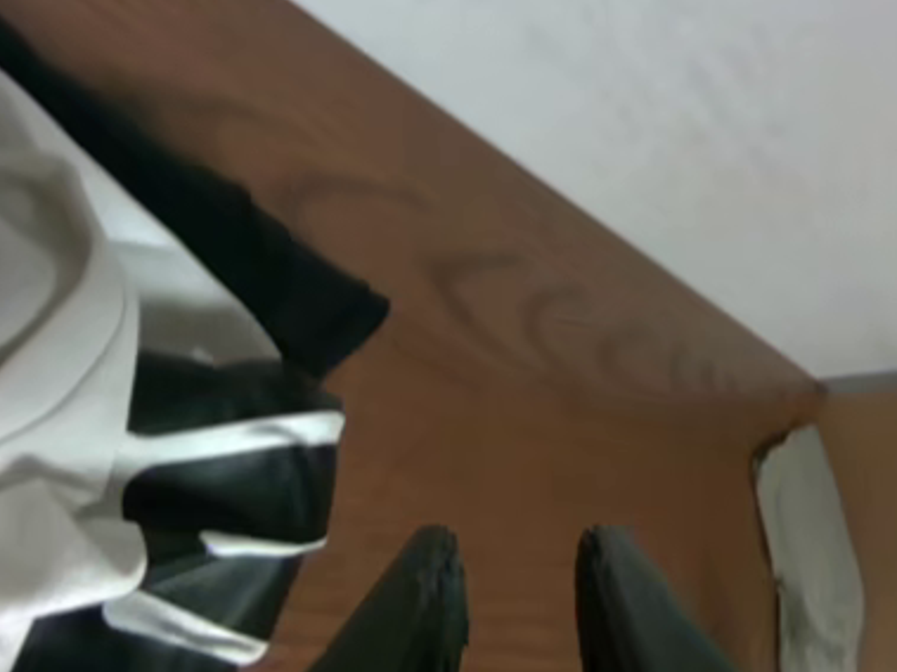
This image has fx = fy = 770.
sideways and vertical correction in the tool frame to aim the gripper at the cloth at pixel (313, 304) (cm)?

6.4cm to the left, 3.5cm down

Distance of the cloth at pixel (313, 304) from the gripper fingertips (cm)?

approx. 15.7cm

